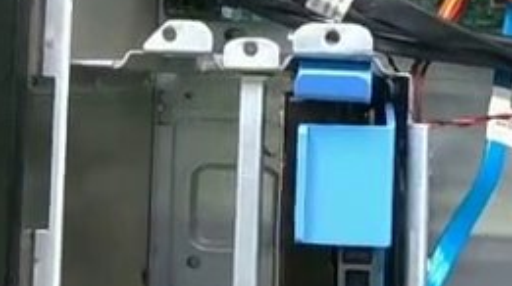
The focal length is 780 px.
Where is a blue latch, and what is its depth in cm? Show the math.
Position in the image: (344, 161)
Endpoints: (345, 126), (345, 245)
Apparent span = 245 - 126 = 119 px
True span ≈ 2.6 cm
Distance from the camera = focal length × true span / apparent span = 780 × 2.6 / 119 = 17.0 cm
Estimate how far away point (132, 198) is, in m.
0.294
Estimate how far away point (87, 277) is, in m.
0.239
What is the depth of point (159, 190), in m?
0.326
